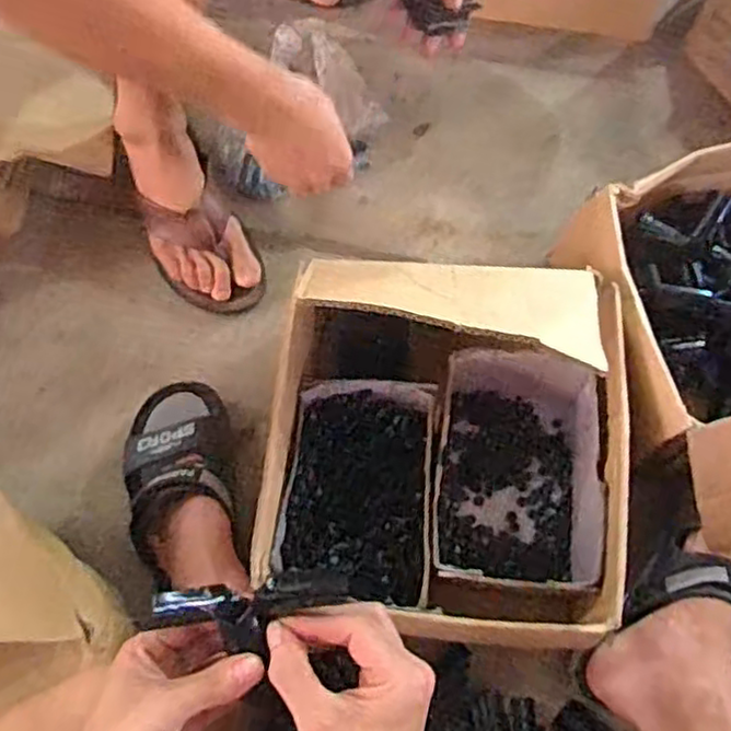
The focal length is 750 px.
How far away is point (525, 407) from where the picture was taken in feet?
2.565

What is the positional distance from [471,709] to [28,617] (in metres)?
0.379

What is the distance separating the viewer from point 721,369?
0.740 m

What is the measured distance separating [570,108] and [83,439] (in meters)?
0.709

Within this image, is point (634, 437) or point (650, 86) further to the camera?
point (650, 86)

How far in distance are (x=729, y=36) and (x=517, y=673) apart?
77.1cm

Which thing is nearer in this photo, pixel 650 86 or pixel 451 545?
pixel 451 545

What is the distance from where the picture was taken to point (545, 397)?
2.559 feet

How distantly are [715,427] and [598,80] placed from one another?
560 mm

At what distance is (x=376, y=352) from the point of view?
754 mm

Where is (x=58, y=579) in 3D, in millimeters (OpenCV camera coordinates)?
(-246, 171, 601)

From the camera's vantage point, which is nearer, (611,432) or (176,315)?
(611,432)

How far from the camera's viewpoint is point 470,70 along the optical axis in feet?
3.219

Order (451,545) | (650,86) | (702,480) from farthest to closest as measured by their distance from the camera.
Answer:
(650,86) > (451,545) > (702,480)

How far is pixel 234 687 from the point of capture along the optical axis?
434 millimetres

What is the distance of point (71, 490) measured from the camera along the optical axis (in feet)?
2.567

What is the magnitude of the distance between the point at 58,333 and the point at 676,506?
0.665m

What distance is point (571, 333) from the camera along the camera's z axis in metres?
0.616

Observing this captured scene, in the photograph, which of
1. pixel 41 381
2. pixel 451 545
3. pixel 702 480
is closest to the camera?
pixel 702 480

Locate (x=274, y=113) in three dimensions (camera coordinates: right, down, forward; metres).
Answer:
(-0.071, -0.195, 0.580)

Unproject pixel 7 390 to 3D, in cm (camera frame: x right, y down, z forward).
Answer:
(-39.9, 2.7, 83.6)

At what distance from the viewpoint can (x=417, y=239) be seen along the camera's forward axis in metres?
0.877

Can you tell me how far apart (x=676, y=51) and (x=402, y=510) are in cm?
71.7
